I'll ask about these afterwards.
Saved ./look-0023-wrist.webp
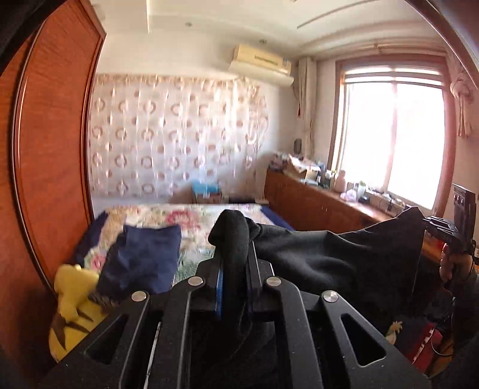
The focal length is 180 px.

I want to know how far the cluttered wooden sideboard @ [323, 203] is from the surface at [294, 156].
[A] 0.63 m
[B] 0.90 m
[B] 0.90 m
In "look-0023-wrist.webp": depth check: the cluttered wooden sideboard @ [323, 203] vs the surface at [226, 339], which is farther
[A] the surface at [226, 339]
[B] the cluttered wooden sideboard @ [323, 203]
[B] the cluttered wooden sideboard @ [323, 203]
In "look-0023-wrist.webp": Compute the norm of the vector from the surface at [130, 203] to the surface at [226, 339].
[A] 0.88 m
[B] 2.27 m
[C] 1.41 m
[B] 2.27 m
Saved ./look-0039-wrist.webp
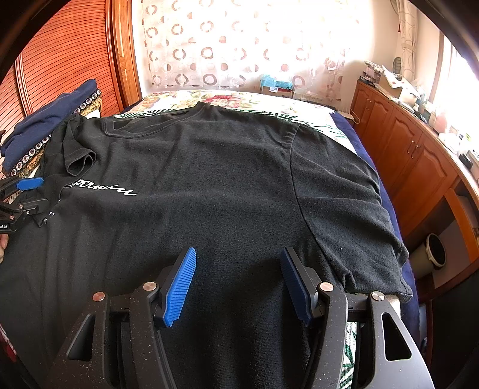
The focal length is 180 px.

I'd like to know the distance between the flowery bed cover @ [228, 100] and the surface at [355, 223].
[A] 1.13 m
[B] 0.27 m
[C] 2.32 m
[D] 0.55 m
[A] 1.13 m
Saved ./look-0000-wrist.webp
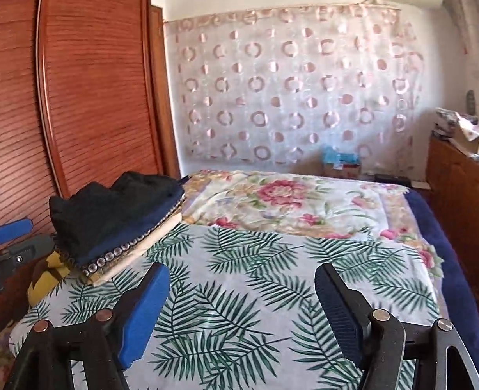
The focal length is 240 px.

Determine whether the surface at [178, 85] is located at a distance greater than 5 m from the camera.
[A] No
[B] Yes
[A] No
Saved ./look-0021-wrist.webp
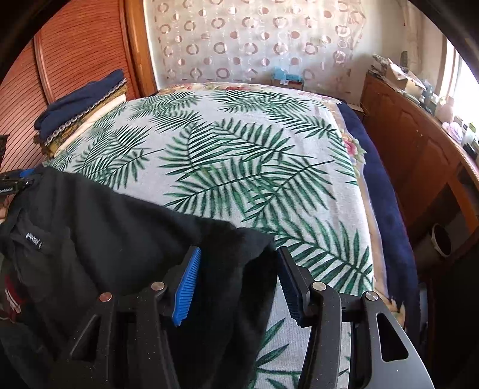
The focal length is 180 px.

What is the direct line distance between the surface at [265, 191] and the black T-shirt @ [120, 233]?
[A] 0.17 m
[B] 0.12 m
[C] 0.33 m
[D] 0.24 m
[B] 0.12 m
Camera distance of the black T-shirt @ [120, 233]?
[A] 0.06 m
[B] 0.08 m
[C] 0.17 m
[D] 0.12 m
[D] 0.12 m
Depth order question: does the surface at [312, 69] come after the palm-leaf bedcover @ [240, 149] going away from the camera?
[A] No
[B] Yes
[B] Yes
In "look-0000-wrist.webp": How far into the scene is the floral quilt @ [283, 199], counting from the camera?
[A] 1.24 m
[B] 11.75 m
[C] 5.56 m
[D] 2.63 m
[A] 1.24 m
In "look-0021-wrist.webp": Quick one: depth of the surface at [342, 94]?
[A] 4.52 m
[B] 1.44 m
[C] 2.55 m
[B] 1.44 m
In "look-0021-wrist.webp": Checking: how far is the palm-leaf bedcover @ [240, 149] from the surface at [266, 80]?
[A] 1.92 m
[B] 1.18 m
[A] 1.92 m
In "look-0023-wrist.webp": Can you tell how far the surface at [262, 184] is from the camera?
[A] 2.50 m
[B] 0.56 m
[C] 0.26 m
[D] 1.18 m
[A] 2.50 m
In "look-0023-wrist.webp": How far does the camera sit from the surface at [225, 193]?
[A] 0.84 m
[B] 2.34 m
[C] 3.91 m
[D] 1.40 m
[B] 2.34 m
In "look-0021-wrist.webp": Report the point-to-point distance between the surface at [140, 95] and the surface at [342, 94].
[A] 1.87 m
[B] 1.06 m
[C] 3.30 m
[A] 1.87 m
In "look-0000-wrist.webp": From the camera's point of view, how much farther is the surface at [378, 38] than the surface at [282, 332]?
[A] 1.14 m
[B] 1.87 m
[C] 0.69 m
[A] 1.14 m
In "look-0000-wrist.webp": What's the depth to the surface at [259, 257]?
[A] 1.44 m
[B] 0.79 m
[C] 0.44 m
[C] 0.44 m
